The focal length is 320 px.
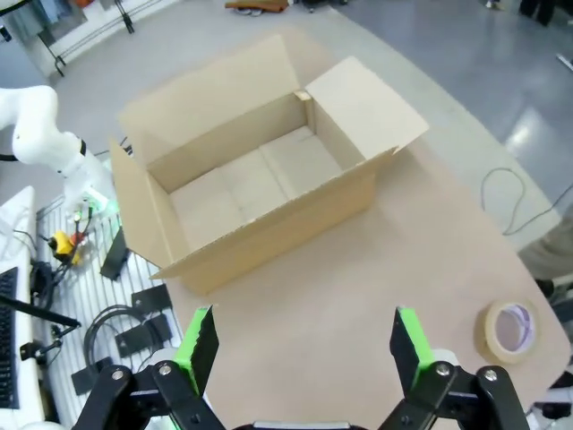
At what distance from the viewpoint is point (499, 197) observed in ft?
4.84

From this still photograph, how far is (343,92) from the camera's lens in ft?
1.86

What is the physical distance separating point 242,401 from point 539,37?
3.64 meters

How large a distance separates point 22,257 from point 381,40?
2.58m

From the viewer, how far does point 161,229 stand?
52.2cm

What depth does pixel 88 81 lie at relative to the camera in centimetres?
266.2

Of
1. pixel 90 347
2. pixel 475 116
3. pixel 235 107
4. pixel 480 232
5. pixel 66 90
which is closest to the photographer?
pixel 480 232

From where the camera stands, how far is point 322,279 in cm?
54.3

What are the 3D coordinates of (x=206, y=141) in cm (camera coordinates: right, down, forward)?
(-16.0, -15.9, 61.8)

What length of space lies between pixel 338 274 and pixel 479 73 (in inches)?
87.58

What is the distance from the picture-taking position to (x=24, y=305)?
49.0 centimetres

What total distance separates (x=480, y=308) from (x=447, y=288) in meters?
0.07

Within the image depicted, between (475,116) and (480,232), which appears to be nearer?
(480,232)

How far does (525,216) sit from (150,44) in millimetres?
3426

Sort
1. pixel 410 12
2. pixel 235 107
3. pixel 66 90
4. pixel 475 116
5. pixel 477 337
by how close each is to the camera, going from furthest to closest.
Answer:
pixel 66 90
pixel 410 12
pixel 475 116
pixel 235 107
pixel 477 337

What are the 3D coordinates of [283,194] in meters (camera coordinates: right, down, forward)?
(-0.008, -0.054, 0.631)

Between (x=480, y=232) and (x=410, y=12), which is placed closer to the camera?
(x=480, y=232)

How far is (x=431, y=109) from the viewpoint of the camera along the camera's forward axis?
1795mm

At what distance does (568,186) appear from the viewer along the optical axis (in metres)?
1.42

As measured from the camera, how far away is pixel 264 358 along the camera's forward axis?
1.629ft

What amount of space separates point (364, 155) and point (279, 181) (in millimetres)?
194

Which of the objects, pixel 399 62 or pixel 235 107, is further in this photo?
pixel 399 62

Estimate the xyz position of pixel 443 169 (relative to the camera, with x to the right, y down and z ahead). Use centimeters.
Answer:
(31.3, -10.6, 59.9)
